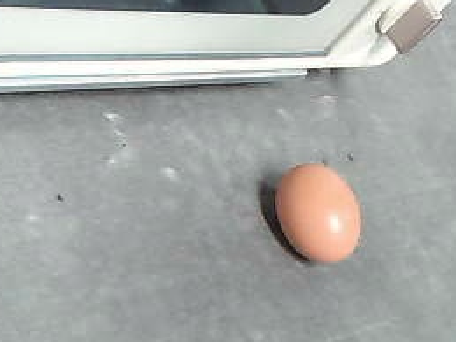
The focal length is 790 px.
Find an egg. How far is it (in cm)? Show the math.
Pixel: (314, 200)
Opposite edges: (318, 163), (318, 260)
Apparent span = 260 − 163 = 97 px
Actual span ≈ 5.6 cm
Distance from the camera = focal length × actual span ÷ apparent span = 790 × 5.6 ÷ 97 = 45.6 cm
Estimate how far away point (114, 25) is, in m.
0.384
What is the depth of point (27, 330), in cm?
35.4
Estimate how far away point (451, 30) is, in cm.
66.3
